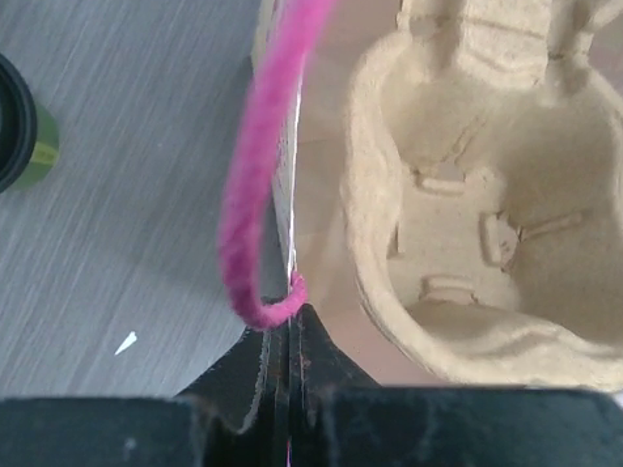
1. What's the distance to point (105, 377) from the camera position (cm)? Round it. Answer in JSON.
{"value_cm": 38}
2. What's the distance to point (70, 200) from the camera position (cm)? Round it. Answer in JSON.
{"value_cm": 36}
3. What's the distance to point (190, 103) from the camera position (cm)? Round it. Answer in JSON.
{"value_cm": 38}
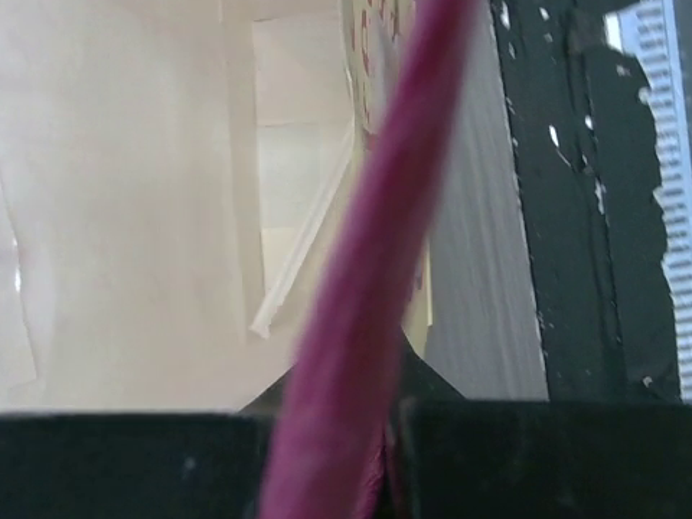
4. What's the distance to point (532, 121) from the camera position (cm)? Round it. Answer in JSON.
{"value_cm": 41}
5. What's the distance to point (620, 110) from the camera position (cm)? Round it. Answer in JSON.
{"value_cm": 40}
6. What's the distance to point (231, 82) from the camera position (cm)? Round it. Answer in JSON.
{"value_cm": 41}
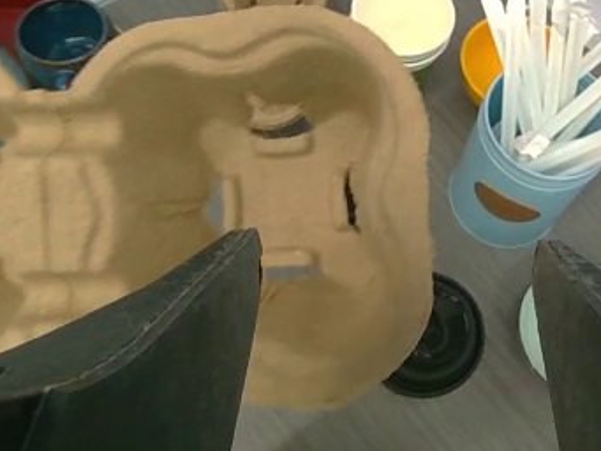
7. What's the distance to point (187, 444) from the camera position (cm)? Round it. Answer in JSON.
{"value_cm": 11}
8. What's the distance to point (536, 344) from the camera position (cm)? Round it. Answer in JSON.
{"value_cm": 55}
9. What's the distance to point (483, 177) from the camera position (cm)? Round it. Answer in JSON.
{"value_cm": 54}
